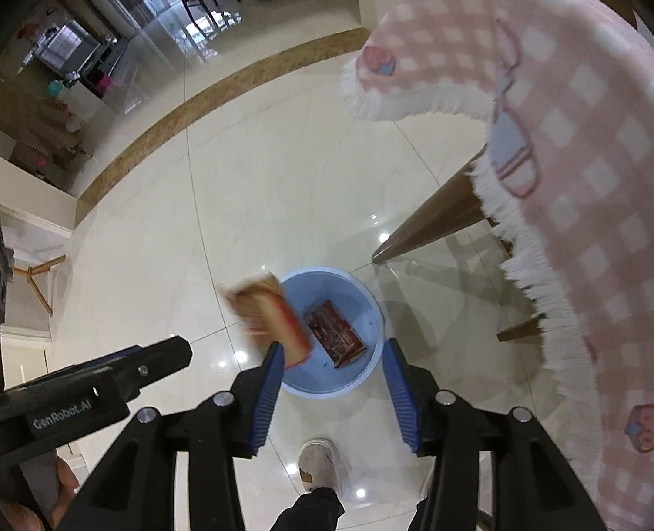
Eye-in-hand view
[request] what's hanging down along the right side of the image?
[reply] pink checked tablecloth with fringe
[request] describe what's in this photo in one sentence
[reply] A black gripper with blue-lined jaws is over a glossy cream tiled floor, where a blurry tan and reddish-brown packet is above a round blue tub that holds a dark red-brown packet, next to a table with a checked cloth.
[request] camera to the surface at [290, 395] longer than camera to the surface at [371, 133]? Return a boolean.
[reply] False
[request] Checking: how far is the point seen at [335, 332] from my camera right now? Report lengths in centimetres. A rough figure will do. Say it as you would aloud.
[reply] Sixty-eight centimetres.
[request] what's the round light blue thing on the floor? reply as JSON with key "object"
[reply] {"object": "plastic tub"}
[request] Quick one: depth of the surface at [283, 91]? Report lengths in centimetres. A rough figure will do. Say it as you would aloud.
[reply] Ninety-seven centimetres.
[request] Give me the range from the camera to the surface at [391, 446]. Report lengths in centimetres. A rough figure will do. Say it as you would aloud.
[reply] Sixty centimetres.
